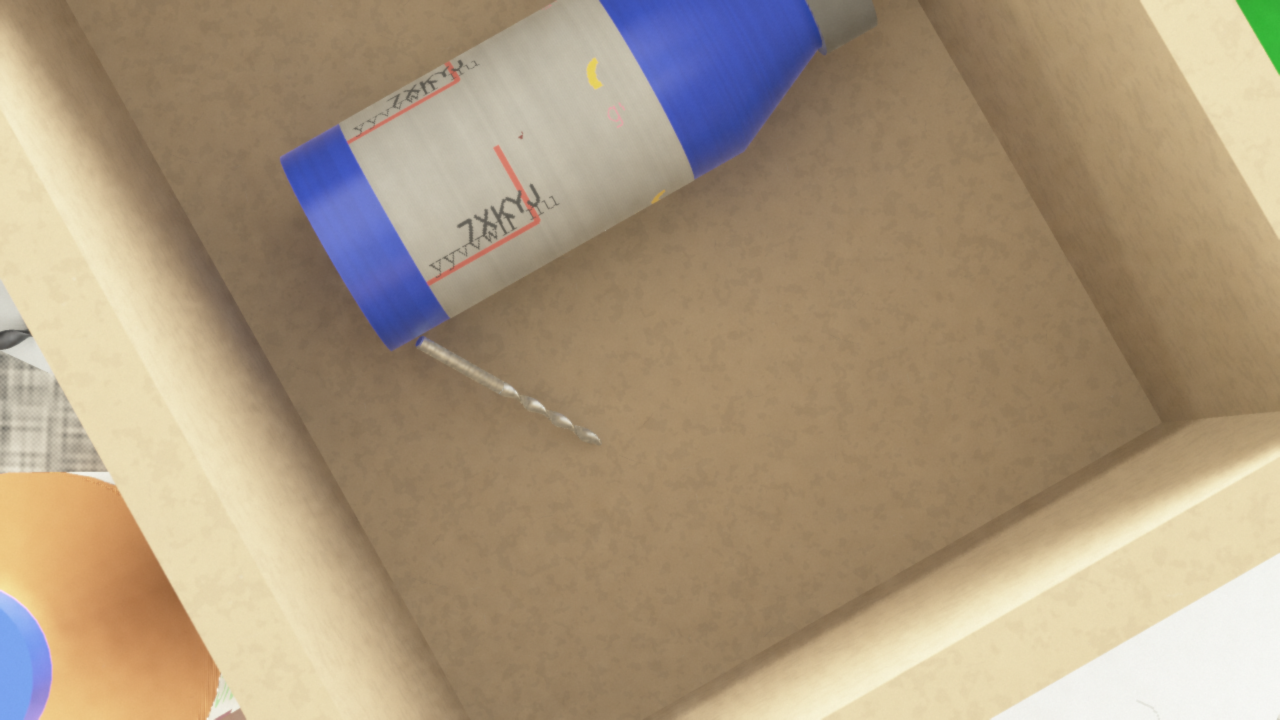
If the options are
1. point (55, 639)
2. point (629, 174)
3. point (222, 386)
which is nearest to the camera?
point (55, 639)

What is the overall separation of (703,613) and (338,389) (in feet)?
0.325

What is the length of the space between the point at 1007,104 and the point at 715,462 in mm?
106

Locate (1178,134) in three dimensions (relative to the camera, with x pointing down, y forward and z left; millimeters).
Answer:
(-39, 433, -94)

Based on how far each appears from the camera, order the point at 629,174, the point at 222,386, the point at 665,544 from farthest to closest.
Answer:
1. the point at 665,544
2. the point at 629,174
3. the point at 222,386

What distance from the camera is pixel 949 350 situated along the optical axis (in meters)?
0.576

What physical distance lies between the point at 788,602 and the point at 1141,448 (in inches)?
3.50

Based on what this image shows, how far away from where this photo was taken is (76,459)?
0.579 m

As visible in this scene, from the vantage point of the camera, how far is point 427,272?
20.98 inches

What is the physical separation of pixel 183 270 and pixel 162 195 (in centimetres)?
4.1

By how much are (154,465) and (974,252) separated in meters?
0.235

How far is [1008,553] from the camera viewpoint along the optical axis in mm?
489

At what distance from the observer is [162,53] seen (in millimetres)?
579

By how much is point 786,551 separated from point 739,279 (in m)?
0.064

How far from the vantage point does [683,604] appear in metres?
0.574

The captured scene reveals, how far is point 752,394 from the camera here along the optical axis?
57.6cm

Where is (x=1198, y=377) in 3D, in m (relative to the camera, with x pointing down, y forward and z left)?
(0.004, 0.517, -0.116)

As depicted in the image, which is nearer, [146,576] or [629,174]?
[146,576]

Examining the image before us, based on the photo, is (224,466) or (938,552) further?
(938,552)

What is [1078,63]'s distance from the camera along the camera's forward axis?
472 mm

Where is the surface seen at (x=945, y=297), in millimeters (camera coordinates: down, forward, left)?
(-14, 577, -71)

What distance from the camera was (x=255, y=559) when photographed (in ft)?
1.343
